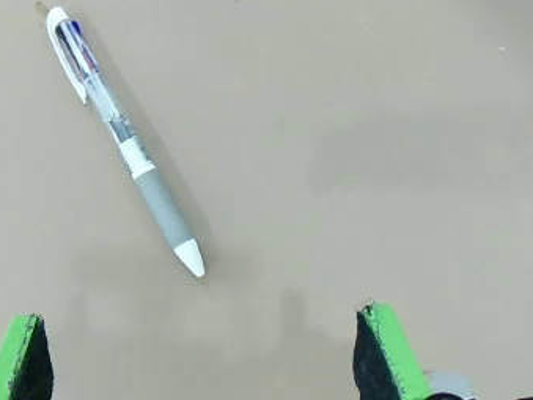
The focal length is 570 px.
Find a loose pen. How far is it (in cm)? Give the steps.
Pixel: (120, 137)
Edge pixels: (50, 8), (195, 276)
Size in pixels = √((195 − 50)² + (276 − 8)²) = 305 px
Actual size ≈ 14.2 cm
Depth = focal length × actual size ÷ size in pixels = 570 × 14.2 ÷ 305 = 26.5 cm
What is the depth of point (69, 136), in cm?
26.1
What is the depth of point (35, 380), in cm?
12.6
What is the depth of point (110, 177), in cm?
25.6
